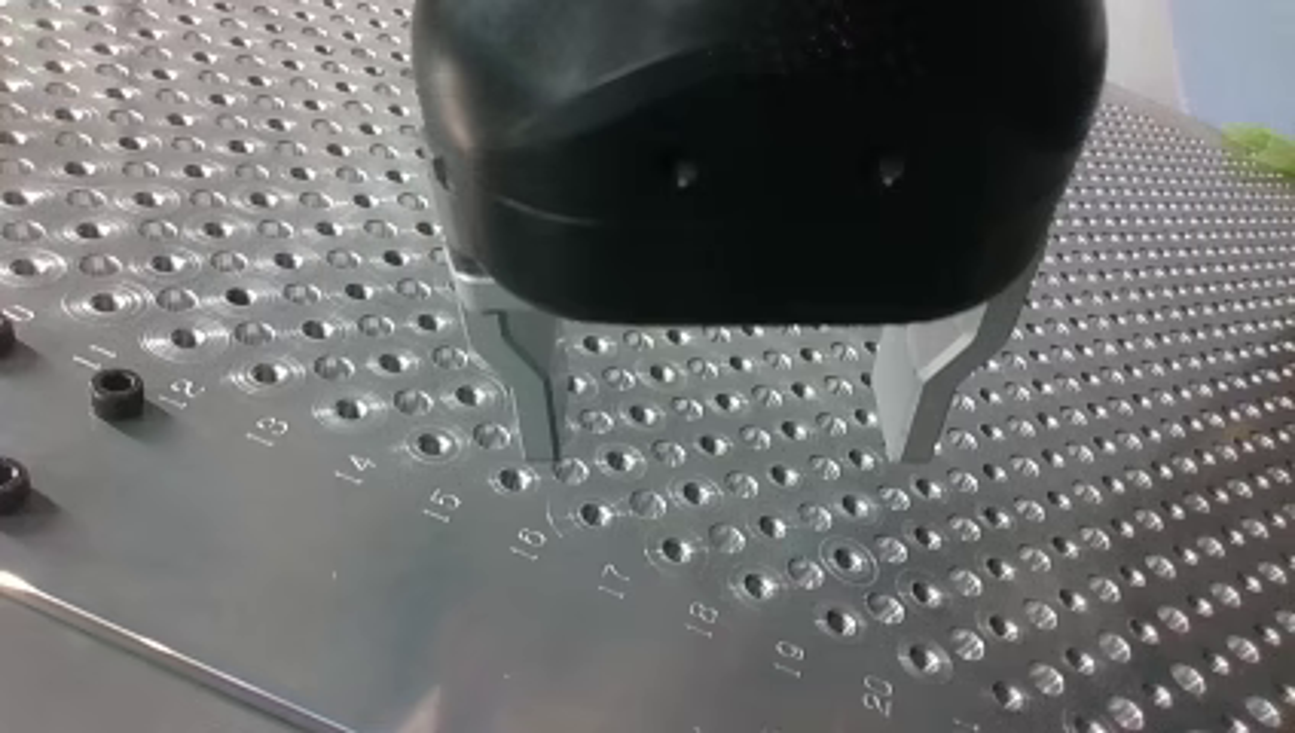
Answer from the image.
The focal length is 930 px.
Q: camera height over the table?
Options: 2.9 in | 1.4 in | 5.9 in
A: 5.9 in
